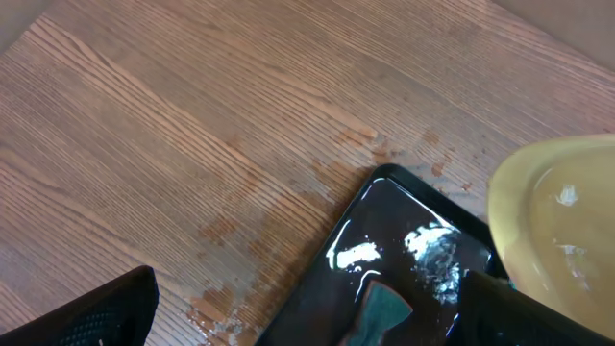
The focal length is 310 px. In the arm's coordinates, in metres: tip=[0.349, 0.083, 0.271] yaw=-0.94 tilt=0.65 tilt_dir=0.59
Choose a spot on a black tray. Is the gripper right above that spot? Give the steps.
Black tray: pixel (394, 239)
Going straight down, the gripper lands at: (300, 248)
Gap right in the image ≈ 0.111 m
Gap up in the image ≈ 0.011 m
Image right, in the arm's axes = (cos(yaw), sin(yaw)) = (cos(-0.94), sin(-0.94)) = (0.590, -0.808)
Image up, in the arm's axes = (-sin(yaw), cos(yaw)) = (0.808, 0.590)
Move = gap right × image right + gap up × image up = 0.111 × (0.590, -0.808) + 0.011 × (0.808, 0.590) = (0.074, -0.083) m
Target = tip + move = (0.349, 0.083) + (0.074, -0.083) = (0.423, 0.000) m
Length of the move = √(0.074² + (-0.083)²) = 0.111 m
Lined up (within 0.02 m)? 0.111 ≥ 0.02, so no
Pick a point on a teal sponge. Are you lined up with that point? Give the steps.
Teal sponge: pixel (381, 309)
Going straight down, the gripper lands at: (300, 248)
Gap right in the image ≈ 0.094 m
Gap up in the image ≈ -0.068 m
Image right, in the arm's axes = (cos(yaw), sin(yaw)) = (cos(-0.94), sin(-0.94)) = (0.590, -0.808)
Image up, in the arm's axes = (-sin(yaw), cos(yaw)) = (0.808, 0.590)
Move = gap right × image right + gap up × image up = 0.094 × (0.590, -0.808) + (-0.068) × (0.808, 0.590) = (0.001, -0.116) m
Target = tip + move = (0.349, 0.083) + (0.001, -0.116) = (0.350, -0.033) m
Length of the move = √(0.001² + (-0.116)²) = 0.116 m
Lined up (within 0.02 m)? 0.116 ≥ 0.02, so no
